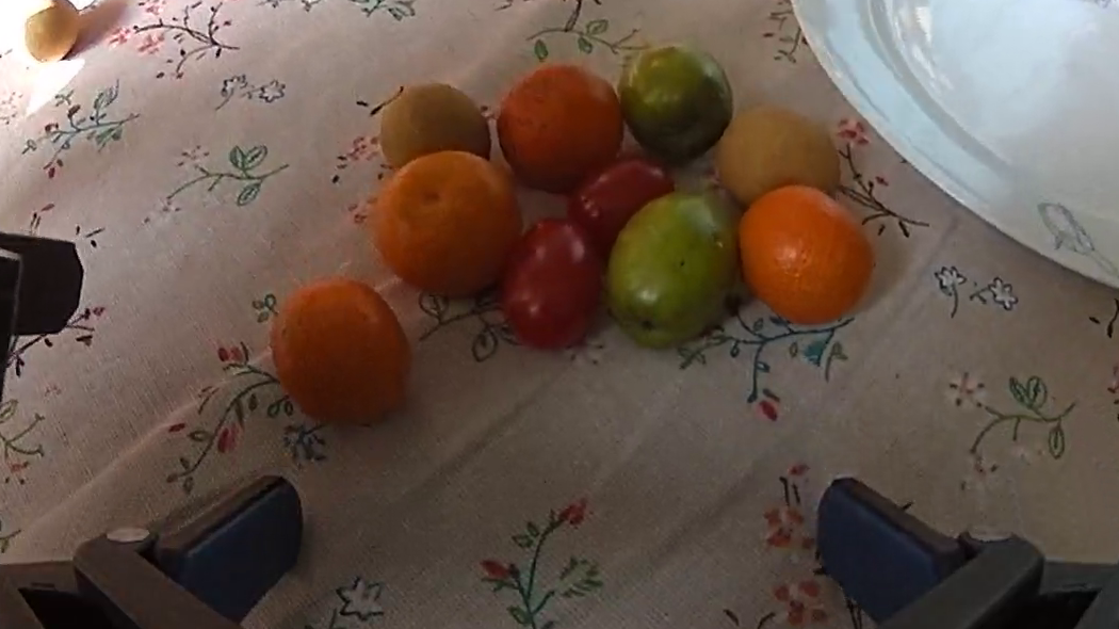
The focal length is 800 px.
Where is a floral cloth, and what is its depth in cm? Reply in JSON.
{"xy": [590, 523], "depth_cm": 15.2}
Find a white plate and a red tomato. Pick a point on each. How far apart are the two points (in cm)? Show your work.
White plate: pixel (1005, 37), depth ≈ 23.1 cm
Red tomato: pixel (549, 292), depth ≈ 16.5 cm
Difference across the image ≈ 17.9 cm
Depth difference = 23.1 − 16.5 = 6.6 cm
Distance = √(difference across the image² + depth difference²) = √(17.9² + 6.6²) = 19.1 cm
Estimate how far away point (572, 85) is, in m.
0.189
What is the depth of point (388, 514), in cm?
15.3
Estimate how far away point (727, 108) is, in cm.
19.2
